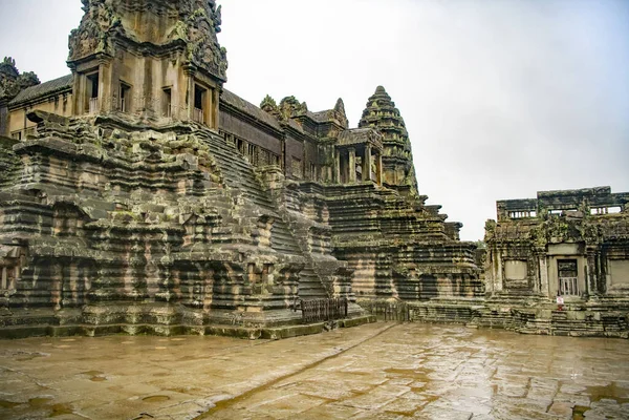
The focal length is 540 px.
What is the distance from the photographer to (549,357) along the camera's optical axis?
1276 centimetres

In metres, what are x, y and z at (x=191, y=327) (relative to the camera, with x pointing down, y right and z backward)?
(3.63, -3.83, -16.88)

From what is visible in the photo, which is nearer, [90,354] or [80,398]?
[80,398]

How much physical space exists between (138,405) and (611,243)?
2833 cm

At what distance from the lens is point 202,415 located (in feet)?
23.4

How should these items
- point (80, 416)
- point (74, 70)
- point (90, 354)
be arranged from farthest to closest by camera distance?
point (74, 70), point (90, 354), point (80, 416)

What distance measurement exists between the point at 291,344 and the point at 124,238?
23.3ft

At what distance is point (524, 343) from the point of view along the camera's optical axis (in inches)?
622

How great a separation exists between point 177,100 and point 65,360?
13783 mm

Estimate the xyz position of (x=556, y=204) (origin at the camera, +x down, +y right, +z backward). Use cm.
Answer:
(-43, 1787, -4016)

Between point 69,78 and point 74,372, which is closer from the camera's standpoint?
point 74,372

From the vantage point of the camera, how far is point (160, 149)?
20266 mm

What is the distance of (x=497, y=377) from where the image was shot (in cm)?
1007

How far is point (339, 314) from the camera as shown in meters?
20.5

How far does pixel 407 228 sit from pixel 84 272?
54.9ft

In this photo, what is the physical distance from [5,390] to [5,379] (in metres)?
0.93

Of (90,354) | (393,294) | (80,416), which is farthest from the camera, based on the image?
(393,294)

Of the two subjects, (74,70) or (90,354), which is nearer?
(90,354)

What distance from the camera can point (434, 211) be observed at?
37.2 meters

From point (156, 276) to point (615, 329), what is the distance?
15.2m

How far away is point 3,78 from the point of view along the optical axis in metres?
30.7

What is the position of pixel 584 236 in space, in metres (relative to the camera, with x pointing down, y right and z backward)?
(1.33, 13.40, -26.95)

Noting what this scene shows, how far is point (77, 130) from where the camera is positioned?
19.3 meters
